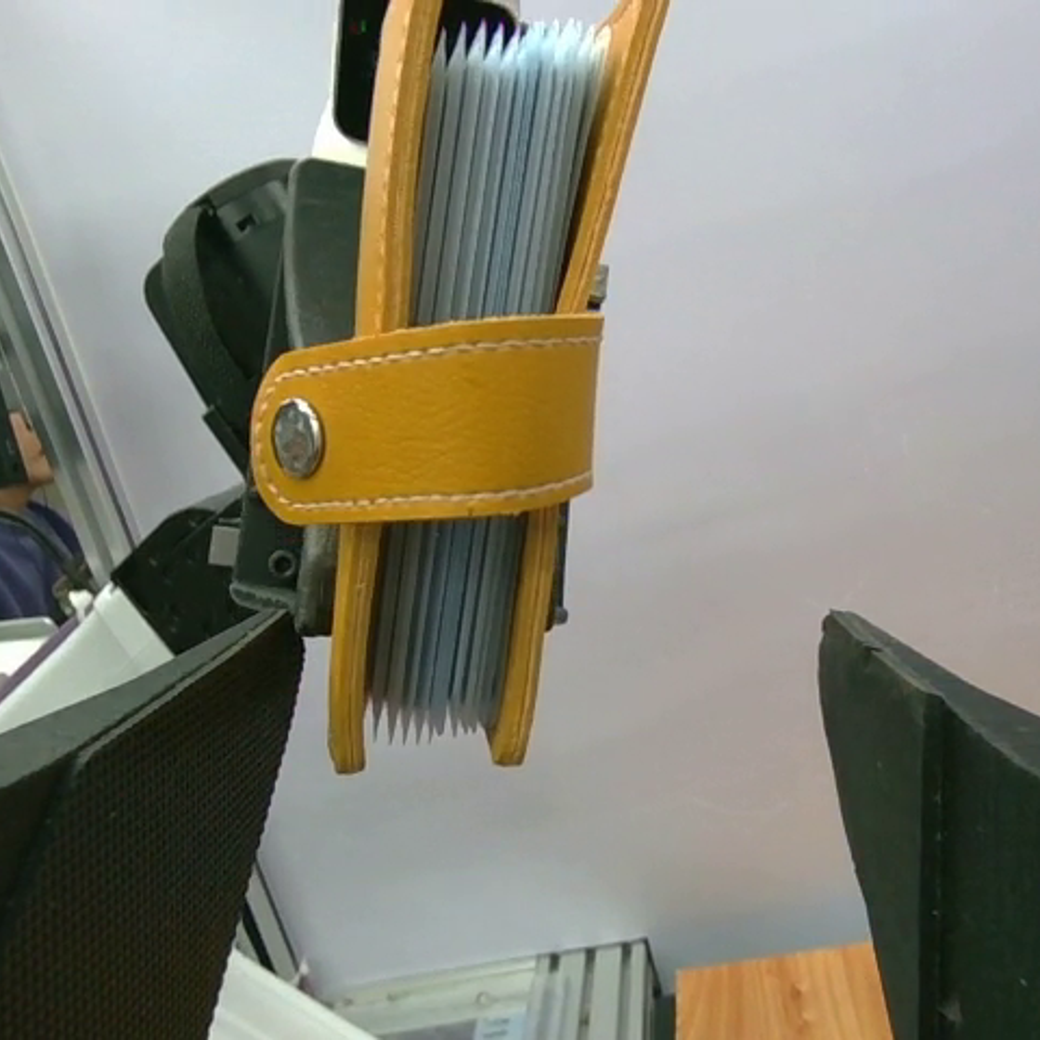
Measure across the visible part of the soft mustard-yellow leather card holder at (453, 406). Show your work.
Actual size: about 3.7 cm
Edge pixels: (291, 352), (595, 401)
Apparent size = sqrt((595 - 291)^2 + (401 - 352)^2) = 308 px
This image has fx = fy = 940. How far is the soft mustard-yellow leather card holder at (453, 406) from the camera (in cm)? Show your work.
Depth = focal length * actual size / apparent size = 940 * 3.7 / 308 = 11.3 cm
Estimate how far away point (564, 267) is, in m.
0.117
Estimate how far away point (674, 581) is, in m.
0.666
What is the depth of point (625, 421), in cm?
63.9
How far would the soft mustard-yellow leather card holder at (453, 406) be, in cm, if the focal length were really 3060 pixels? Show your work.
Depth = focal length * actual size / apparent size = 3060 * 3.7 / 308 = 36.8 cm
